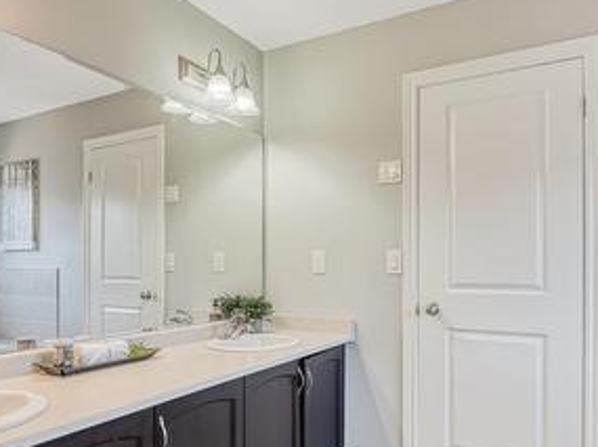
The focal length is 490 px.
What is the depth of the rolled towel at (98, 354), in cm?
183.1
